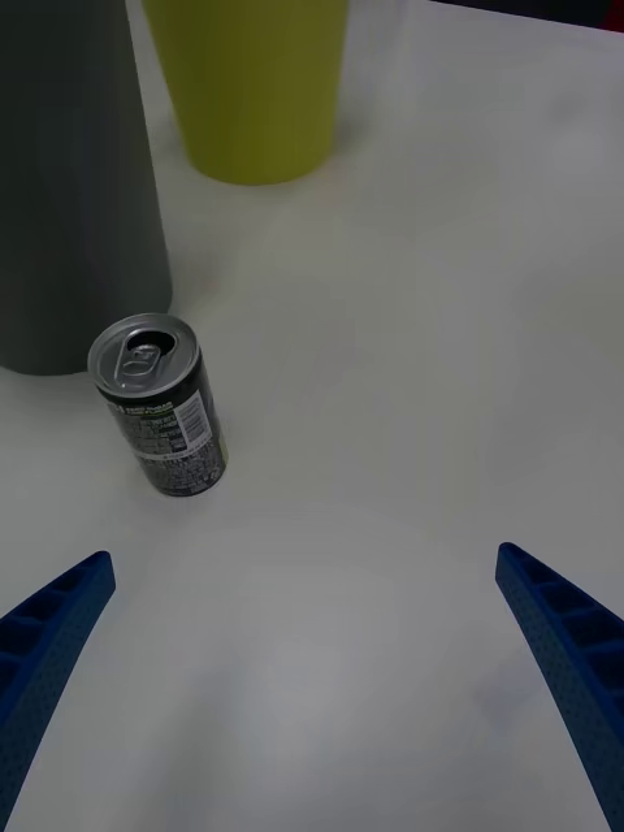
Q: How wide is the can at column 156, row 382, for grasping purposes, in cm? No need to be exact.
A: Approximately 5 cm.
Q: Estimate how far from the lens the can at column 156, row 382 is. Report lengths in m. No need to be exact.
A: Maybe 0.24 m.
